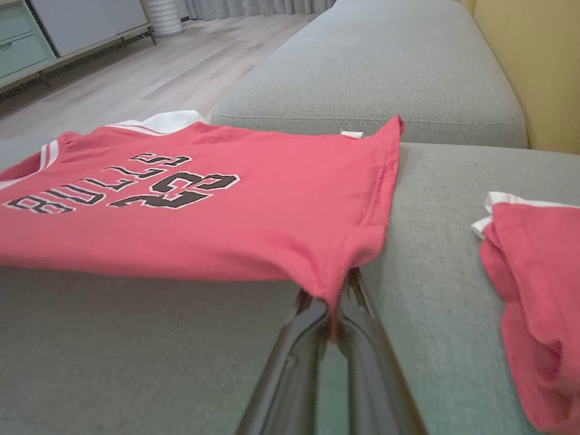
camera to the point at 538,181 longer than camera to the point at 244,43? No
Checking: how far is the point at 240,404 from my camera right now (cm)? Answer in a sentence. The estimated depth of the point at 240,404 from the camera is 15.1 cm.
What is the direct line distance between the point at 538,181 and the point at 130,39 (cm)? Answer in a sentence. The actual distance between the point at 538,181 and the point at 130,39 is close to 336.5 cm.
